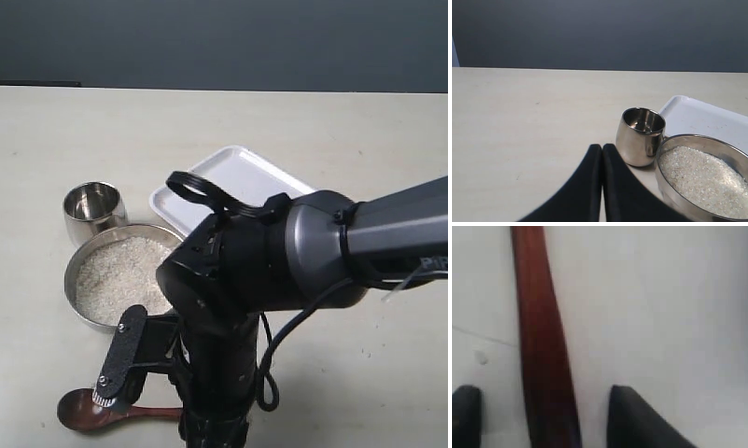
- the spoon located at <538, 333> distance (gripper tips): 2.9 cm
